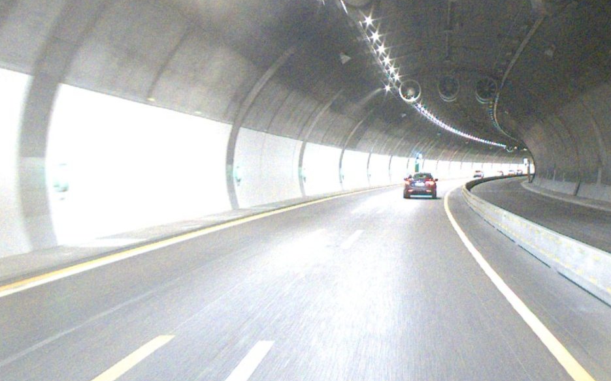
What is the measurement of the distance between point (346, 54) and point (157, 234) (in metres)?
26.6

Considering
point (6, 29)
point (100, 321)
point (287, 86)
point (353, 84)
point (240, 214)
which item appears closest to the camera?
point (100, 321)

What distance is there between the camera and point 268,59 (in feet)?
124

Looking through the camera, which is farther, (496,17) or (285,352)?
(496,17)

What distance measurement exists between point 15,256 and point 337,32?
26.2 metres

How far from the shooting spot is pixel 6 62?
17959mm

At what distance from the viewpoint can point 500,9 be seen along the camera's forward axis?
144 feet

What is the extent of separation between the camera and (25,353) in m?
9.01

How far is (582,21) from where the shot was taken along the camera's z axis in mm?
38937

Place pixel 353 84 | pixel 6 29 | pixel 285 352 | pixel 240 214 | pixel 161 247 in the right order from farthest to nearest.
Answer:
pixel 353 84 → pixel 240 214 → pixel 161 247 → pixel 6 29 → pixel 285 352

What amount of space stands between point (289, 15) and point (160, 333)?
25.3 metres

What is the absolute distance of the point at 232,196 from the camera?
3997 centimetres

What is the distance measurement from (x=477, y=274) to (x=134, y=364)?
8106 millimetres

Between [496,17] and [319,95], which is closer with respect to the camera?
[496,17]

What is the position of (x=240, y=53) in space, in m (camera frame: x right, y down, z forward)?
(-2.01, -4.10, 33.46)

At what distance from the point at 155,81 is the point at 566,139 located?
5033cm

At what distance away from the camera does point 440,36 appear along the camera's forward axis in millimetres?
54669

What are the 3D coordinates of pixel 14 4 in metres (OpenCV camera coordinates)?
(-4.54, -2.79, 17.13)

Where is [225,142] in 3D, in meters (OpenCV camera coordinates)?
(-2.88, -1.66, 38.59)

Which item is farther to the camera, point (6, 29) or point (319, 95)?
point (319, 95)

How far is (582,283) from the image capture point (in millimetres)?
14276

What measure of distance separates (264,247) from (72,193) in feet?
14.2

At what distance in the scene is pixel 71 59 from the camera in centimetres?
2080
